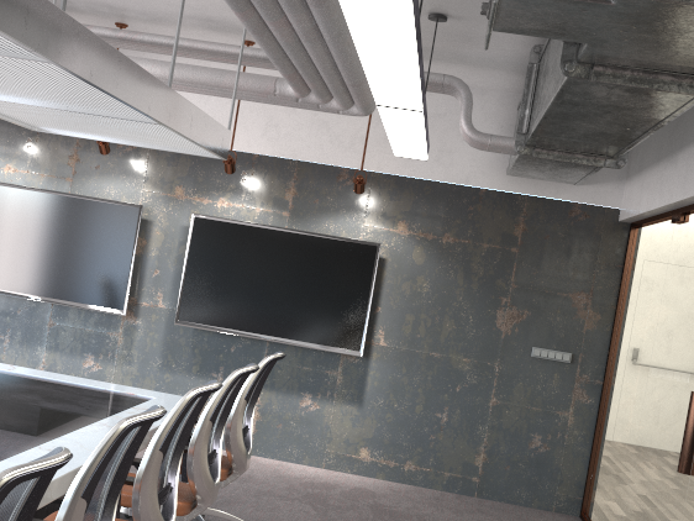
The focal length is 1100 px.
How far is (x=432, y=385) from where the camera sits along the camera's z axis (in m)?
9.14

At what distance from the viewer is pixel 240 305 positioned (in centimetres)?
916

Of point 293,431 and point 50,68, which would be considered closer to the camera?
point 50,68

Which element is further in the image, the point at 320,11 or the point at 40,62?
the point at 320,11

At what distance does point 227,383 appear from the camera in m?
5.22

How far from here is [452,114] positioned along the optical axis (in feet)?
30.1

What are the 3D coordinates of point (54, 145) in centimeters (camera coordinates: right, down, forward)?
(-254, -100, 945)

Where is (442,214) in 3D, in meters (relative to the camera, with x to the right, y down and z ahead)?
(0.79, -0.38, 9.16)

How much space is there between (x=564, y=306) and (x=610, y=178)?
111cm

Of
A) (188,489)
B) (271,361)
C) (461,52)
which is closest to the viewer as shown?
(188,489)

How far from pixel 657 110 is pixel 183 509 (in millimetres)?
2948

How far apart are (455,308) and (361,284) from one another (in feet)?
2.64

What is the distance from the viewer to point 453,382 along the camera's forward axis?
9.13 meters

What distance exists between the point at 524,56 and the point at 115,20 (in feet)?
10.7

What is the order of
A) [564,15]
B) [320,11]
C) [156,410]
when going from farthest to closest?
[320,11] > [564,15] > [156,410]

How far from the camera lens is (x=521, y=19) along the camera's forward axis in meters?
3.90

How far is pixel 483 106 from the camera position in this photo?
9.15m

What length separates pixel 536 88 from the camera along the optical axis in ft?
23.0

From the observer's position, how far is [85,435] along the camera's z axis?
5.02 metres

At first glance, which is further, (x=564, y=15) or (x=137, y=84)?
(x=137, y=84)

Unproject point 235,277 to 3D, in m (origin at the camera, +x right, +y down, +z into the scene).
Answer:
(-0.94, 0.14, 9.17)

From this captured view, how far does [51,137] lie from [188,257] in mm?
1634

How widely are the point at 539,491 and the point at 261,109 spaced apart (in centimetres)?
395
